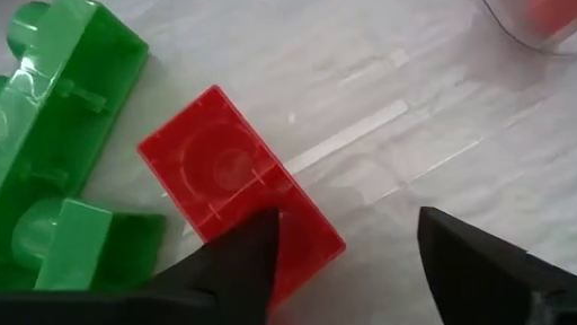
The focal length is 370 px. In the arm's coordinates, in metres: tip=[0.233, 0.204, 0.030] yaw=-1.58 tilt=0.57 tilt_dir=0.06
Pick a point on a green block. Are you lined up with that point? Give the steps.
Green block: pixel (37, 168)
Going straight down, the gripper lands at: (334, 228)
Error right in the picture ≈ -0.103 m
Error up in the picture ≈ 0.020 m
Picture right, in the arm's axes = (cos(yaw), sin(yaw)) = (cos(-1.58), sin(-1.58)) = (-0.009, -1.000)
Picture up, in the arm's axes = (-sin(yaw), cos(yaw)) = (1.000, -0.009)
Move = error right × picture right + error up × picture up = -0.103 × (-0.009, -1.000) + 0.020 × (1.000, -0.009) = (0.021, 0.103) m
New position = tip + move = (0.233, 0.204) + (0.021, 0.103) = (0.254, 0.307) m
Distance to move = √(0.021² + 0.103²) = 0.105 m
Lined up (within 0.02 m)? 0.105 ≥ 0.02, so no
